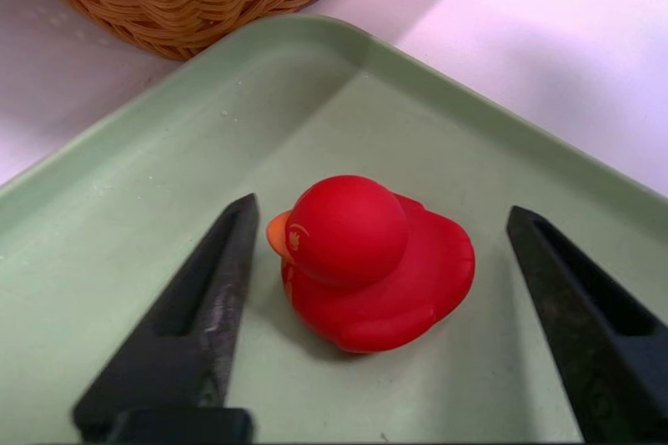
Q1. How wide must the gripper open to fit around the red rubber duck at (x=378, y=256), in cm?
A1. 4.4 centimetres wide.

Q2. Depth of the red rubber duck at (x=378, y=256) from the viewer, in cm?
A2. About 8.6 centimetres from the camera.

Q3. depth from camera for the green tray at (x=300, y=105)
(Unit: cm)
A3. I'd say 15.7 centimetres.

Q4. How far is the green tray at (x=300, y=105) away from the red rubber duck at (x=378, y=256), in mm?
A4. It's about 92 millimetres.

